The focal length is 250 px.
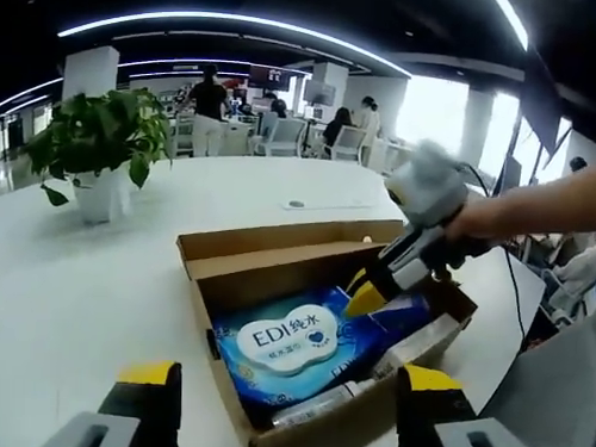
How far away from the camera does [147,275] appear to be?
0.328 metres

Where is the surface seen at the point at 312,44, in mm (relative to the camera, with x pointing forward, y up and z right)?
(4287, 3768, 334)

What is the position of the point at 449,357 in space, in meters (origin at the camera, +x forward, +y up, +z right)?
(0.270, -0.180, 0.218)

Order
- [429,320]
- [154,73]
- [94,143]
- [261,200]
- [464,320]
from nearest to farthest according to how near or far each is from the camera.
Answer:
[464,320] → [429,320] → [94,143] → [261,200] → [154,73]

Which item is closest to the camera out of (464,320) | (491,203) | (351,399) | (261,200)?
(351,399)

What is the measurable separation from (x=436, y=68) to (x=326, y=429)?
18.774ft

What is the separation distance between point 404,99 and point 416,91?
35.3cm

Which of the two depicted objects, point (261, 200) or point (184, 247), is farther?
point (261, 200)

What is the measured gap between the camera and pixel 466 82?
11.221ft

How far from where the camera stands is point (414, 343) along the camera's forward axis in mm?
213

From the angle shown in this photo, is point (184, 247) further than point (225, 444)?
Yes

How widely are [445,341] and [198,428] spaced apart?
0.280m

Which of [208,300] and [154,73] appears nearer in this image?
[208,300]

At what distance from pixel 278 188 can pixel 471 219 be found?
60.9cm

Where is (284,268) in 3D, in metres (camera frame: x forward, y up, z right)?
(0.264, -0.048, -0.014)

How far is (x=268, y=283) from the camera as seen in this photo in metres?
0.261

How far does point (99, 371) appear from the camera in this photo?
172mm

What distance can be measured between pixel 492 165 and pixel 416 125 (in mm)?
1821

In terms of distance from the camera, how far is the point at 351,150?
3.143 metres

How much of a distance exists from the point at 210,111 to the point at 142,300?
2616 mm

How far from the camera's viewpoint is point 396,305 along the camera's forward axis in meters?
0.277

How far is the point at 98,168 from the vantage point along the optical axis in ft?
1.184

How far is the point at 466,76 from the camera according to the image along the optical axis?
10.901ft
